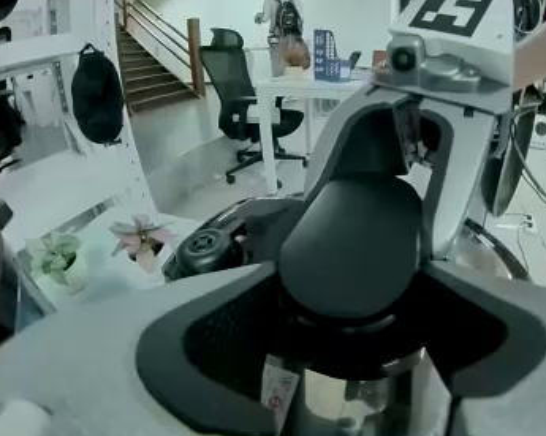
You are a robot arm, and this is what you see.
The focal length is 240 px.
Where along the depth axis is the point at (432, 176), counting from the camera?
[a] 0.059 m
[b] 0.179 m
[c] 0.102 m
-> c
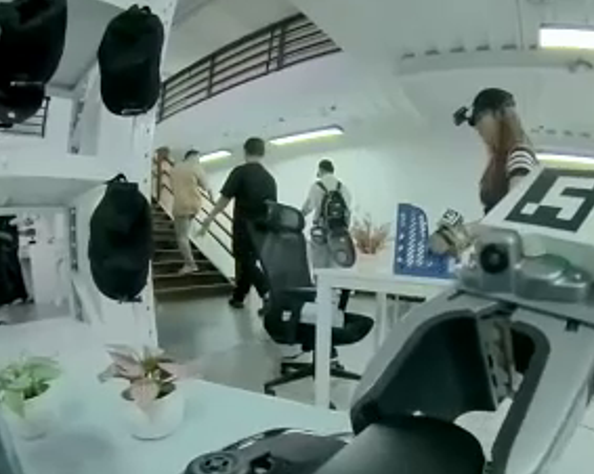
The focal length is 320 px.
Where along the depth axis is the point at (429, 162), counting from the camera?
[a] 4.121 m
[b] 8.037 m
[c] 15.671 m
[d] 30.559 m
-> a
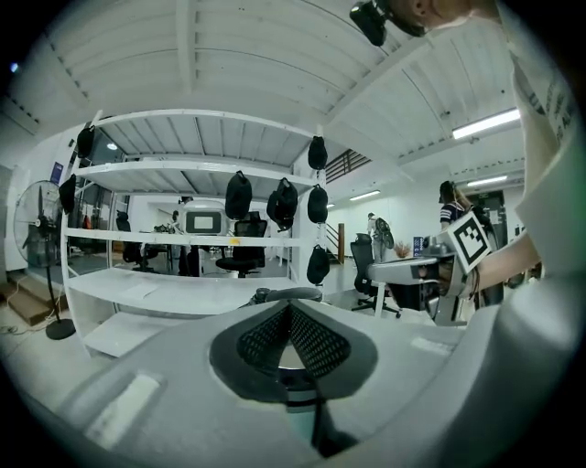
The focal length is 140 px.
Where along the depth axis is the point at (365, 292), counting from the camera?
[a] 1.041 m
[b] 1.540 m
-> b
